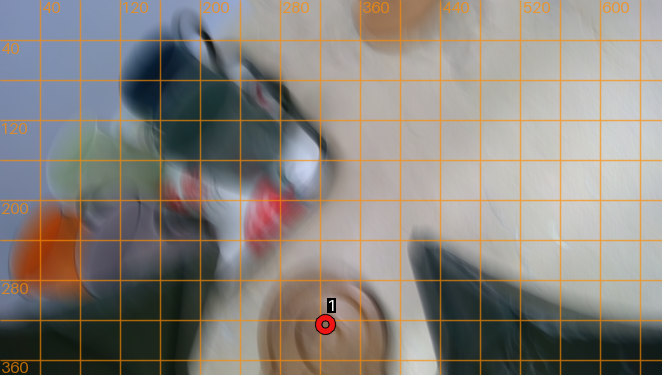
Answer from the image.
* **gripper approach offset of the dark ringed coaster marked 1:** 0.018 m
